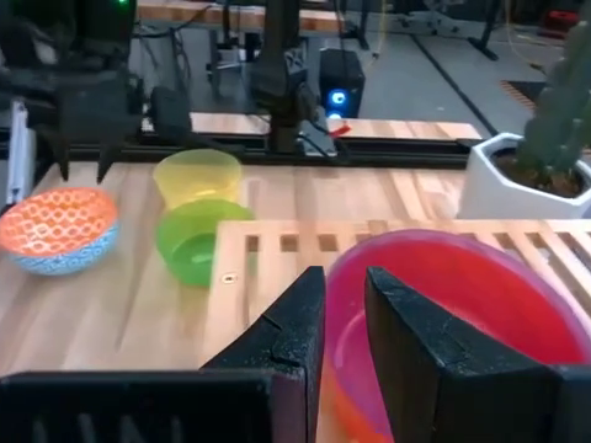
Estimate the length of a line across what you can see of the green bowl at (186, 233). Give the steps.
Real size ~ 11.0 cm
Edges: (172, 272), (218, 199)
Apparent size = sqrt((218 - 172)**2 + (272 - 199)**2) = 86 px
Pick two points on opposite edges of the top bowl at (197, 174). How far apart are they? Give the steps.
Real size ~ 11.9 cm
Edges: (155, 183), (240, 172)
Apparent size = sqrt((240 - 155)**2 + (183 - 172)**2) = 86 px
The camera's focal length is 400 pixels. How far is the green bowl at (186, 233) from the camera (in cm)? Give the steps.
Distance = focal length * real size / apparent size = 400 * 11.0 / 86 = 51.2 cm
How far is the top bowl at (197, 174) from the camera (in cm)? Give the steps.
Distance = focal length * real size / apparent size = 400 * 11.9 / 86 = 55.3 cm
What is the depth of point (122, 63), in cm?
34.4
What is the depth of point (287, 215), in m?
0.574
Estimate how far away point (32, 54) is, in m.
0.310
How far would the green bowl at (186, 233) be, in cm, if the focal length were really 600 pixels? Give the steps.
Distance = focal length * real size / apparent size = 600 * 11.0 / 86 = 76.7 cm
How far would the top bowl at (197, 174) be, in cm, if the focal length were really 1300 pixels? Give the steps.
Distance = focal length * real size / apparent size = 1300 * 11.9 / 86 = 179.9 cm
